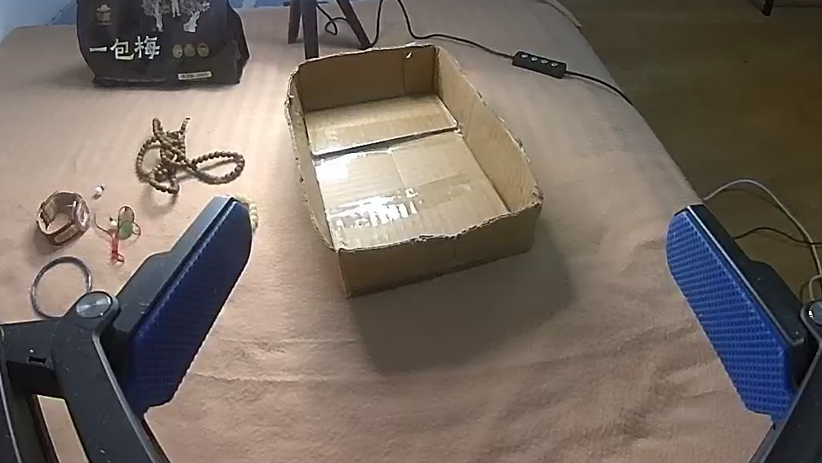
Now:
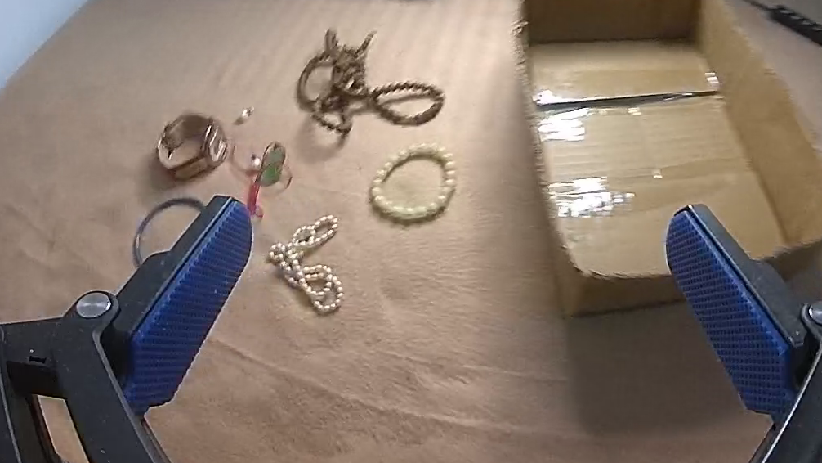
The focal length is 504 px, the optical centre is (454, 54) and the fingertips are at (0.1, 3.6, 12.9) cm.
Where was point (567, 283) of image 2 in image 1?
[344, 274]
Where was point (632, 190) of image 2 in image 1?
[390, 205]
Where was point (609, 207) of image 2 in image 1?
[371, 219]
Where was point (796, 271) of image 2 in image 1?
[532, 245]
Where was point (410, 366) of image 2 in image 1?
[243, 346]
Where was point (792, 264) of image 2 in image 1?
[527, 240]
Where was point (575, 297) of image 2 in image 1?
[351, 283]
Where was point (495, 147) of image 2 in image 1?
[284, 190]
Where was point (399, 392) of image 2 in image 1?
[238, 365]
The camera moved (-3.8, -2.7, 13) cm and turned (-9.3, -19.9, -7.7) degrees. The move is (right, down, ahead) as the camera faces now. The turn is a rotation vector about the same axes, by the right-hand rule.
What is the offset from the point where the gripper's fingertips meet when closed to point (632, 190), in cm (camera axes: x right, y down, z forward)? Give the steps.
Same point in image 1: (390, 205)
Lens distortion: too large to triangulate
Depth ≈ 31.3 cm
Right of the camera ≈ 11.9 cm
Down from the camera ≈ 9.0 cm
From the fingertips = (right, down, depth) - fingertips = (11.9, 9.0, 31.3) - (0.1, 3.6, 12.9) = (11.8, 5.4, 18.4) cm
Would the fingertips close on that exact spot? no
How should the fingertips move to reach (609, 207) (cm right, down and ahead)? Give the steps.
Same point in image 1: (371, 219)
Lens distortion: too large to triangulate
Depth ≈ 30.3 cm
Right of the camera ≈ 10.0 cm
Down from the camera ≈ 9.8 cm
From the fingertips = (right, down, depth) - fingertips = (10.0, 9.8, 30.3) - (0.1, 3.6, 12.9) = (9.9, 6.2, 17.4) cm
Would the fingertips close on that exact spot? no
